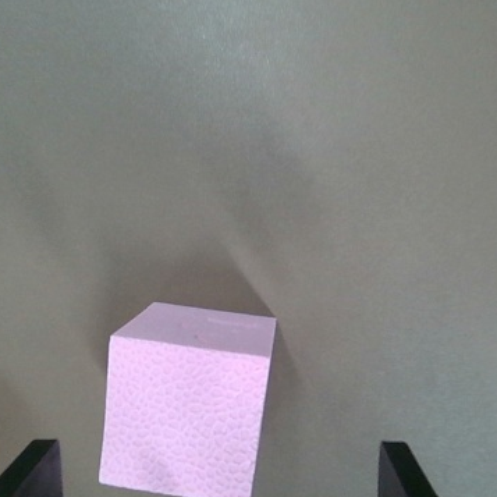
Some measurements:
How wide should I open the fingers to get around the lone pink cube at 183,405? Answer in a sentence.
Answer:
Side to side, the width of the lone pink cube at 183,405 is about 0.059 m.
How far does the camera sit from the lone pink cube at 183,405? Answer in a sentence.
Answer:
The photo places the lone pink cube at 183,405 at a depth of 0.201 m.
